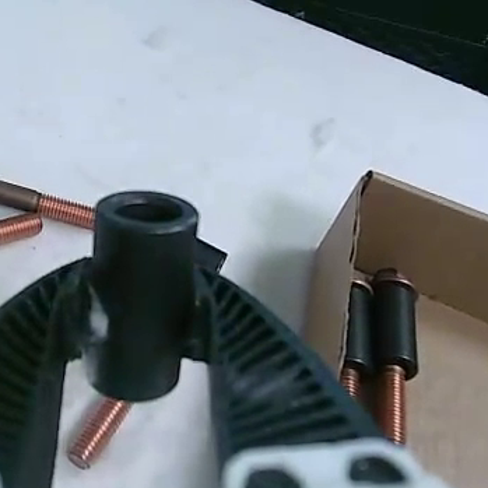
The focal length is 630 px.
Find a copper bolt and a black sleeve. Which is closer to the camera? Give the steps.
Copper bolt: pixel (99, 431), depth: about 20.1 cm
Black sleeve: pixel (146, 255), depth: about 11.6 cm
Compare the depths: 11.6 < 20.1
Closer: black sleeve
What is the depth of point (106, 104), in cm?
32.2
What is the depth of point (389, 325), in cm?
24.5
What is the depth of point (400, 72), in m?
0.42
